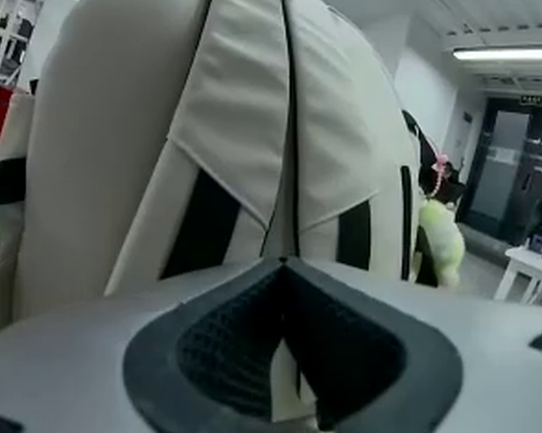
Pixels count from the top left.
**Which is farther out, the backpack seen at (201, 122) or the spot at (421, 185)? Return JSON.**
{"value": "spot at (421, 185)"}

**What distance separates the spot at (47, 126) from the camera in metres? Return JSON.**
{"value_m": 0.117}

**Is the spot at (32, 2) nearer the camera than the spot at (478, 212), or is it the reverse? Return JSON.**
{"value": "spot at (32, 2)"}

